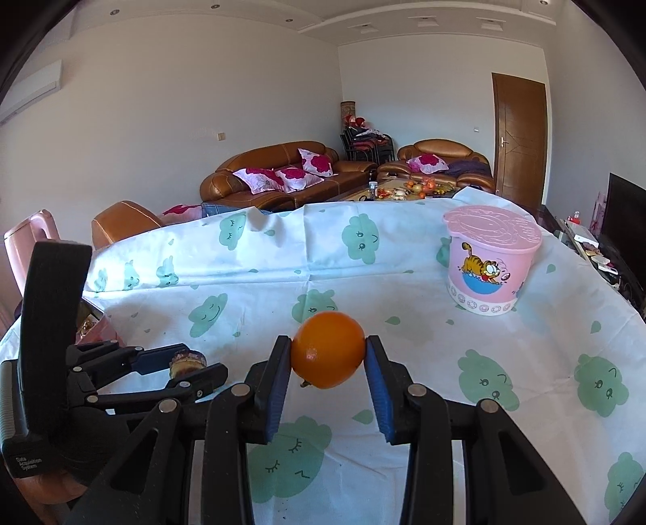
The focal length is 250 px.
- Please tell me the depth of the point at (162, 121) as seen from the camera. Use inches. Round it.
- That's 63 inches.
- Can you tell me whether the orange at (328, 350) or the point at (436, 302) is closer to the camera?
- The orange at (328, 350), by the look of it.
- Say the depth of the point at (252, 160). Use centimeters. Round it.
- I'd say 235 centimeters.
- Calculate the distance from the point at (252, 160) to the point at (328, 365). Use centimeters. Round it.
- ~271 centimeters
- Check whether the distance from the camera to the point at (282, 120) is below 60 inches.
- No.
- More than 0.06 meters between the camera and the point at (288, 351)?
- Yes.
